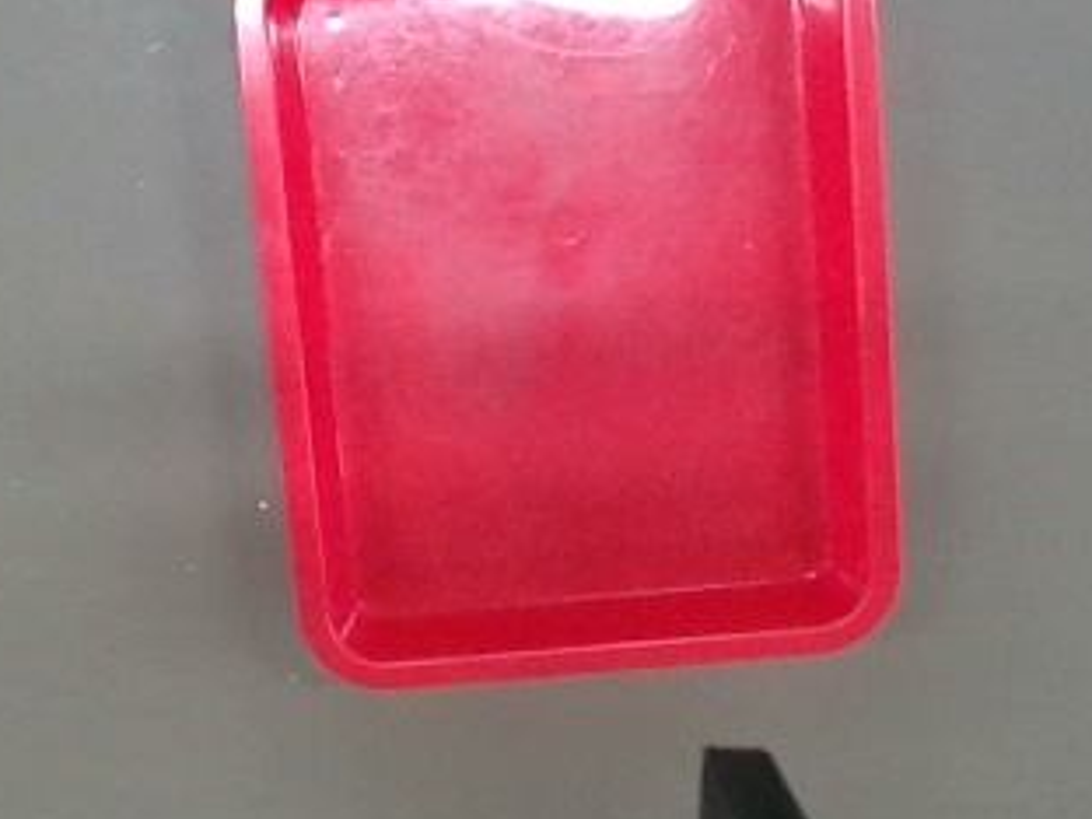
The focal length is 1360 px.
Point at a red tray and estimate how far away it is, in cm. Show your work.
Position in the image: (561, 138)
Edges: (272, 310), (886, 257)
Span in pixels = √((886 − 272)² + (310 − 257)²) = 616 px
True span ≈ 26.0 cm
Distance = focal length × true span / span in pixels = 1360 × 26.0 / 616 = 57.4 cm
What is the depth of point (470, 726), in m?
0.63
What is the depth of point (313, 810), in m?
0.64
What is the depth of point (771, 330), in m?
0.60
